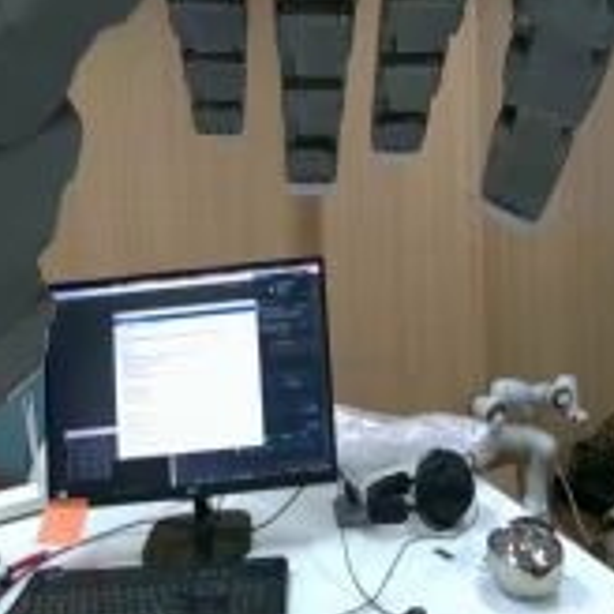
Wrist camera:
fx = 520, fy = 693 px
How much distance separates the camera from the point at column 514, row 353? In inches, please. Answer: 119.2
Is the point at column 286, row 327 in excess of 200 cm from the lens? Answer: no
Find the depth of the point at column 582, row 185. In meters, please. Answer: 3.087
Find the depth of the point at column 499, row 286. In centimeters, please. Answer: 300.2
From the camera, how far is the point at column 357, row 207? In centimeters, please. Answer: 265.2
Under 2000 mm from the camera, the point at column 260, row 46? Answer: no
